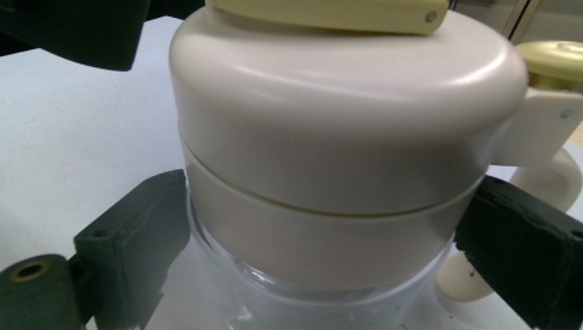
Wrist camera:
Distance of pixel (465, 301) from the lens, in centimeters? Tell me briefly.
Pixel (465, 301) is at a depth of 13.2 cm.
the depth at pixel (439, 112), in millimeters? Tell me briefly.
Along the camera's viewing axis, pixel (439, 112) is 39 mm out.
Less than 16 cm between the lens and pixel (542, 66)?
Yes.
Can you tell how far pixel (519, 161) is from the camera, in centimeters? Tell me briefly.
Pixel (519, 161) is at a depth of 6.8 cm.
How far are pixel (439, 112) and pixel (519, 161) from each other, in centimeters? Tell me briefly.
Pixel (439, 112) and pixel (519, 161) are 4.4 cm apart.
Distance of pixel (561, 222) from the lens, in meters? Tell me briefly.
The range from the camera to pixel (561, 222) is 0.062 m.
